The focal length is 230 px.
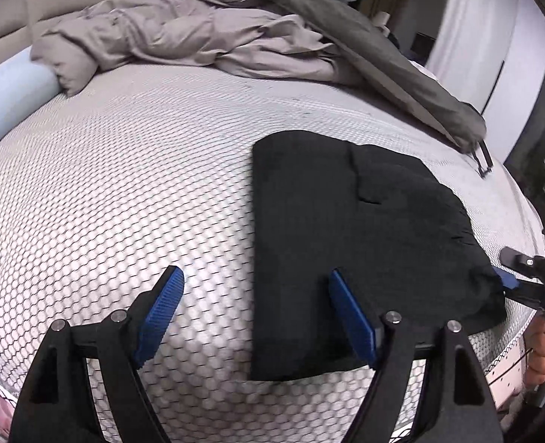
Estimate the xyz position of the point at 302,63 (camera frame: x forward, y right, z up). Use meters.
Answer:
(0.523, 0.089, 0.425)

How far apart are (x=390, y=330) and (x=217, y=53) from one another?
690 mm

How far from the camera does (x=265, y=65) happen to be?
0.504 meters

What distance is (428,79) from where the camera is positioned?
1.554 feet

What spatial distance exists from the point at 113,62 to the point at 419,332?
797mm

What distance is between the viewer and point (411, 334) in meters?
0.066

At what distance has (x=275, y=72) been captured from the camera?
1.694ft

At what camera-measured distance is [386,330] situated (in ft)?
0.239

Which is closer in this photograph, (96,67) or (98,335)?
(98,335)

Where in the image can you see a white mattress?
[112,197]

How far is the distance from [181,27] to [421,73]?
0.708 metres

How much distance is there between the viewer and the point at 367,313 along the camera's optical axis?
0.269 ft

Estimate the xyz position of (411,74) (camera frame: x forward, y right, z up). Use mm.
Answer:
(477, 408, 410)

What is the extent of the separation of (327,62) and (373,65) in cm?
13.1

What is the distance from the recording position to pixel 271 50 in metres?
0.501

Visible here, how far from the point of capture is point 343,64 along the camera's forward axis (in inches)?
21.51

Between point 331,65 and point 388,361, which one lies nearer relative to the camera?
point 388,361
